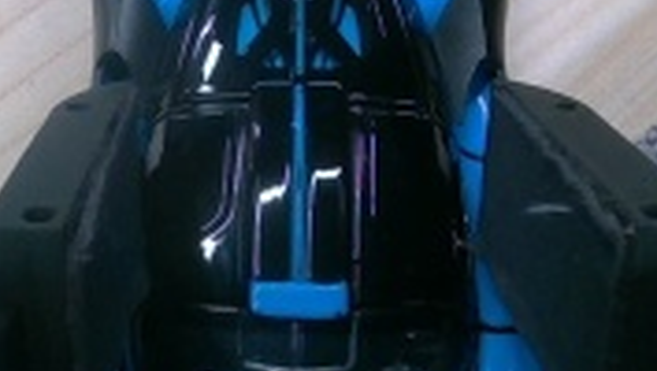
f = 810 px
How far is the point at (x=313, y=198) to the point at (x=239, y=354)?
(a) 1.9 cm
(b) 3.2 cm
=> (a)
How far is the point at (x=53, y=150) to the point at (x=83, y=168)?
=> 0.6 cm
How far is the point at (x=595, y=239) to the point at (x=465, y=365)?
=> 2.4 cm
